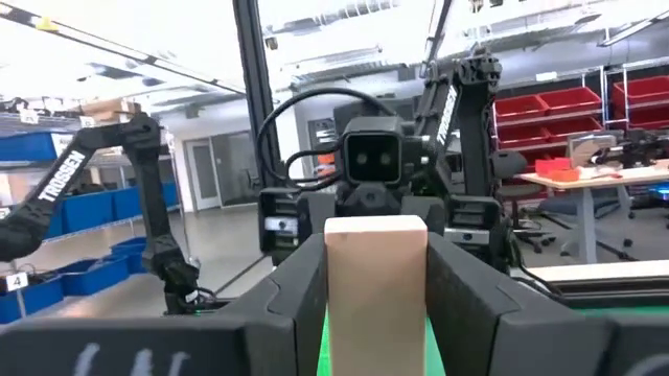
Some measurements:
> What is the depth value of the plain tan block at (377, 287)? Tell me briefly.
I'd say 0.3 ft.
> Given 20 ft, is the point at (523, 23) nearer the camera than that?
yes
> Need the farther of the point at (505, 185) and the point at (614, 181) from the camera. Tell me briefly.
It's the point at (505, 185).
> Is the point at (162, 21) less than 7 ft out from the lens?
no
> How far into the scene is the point at (122, 193), counting from the camera? Tell me briefly.
Somewhere near 10.2 ft.
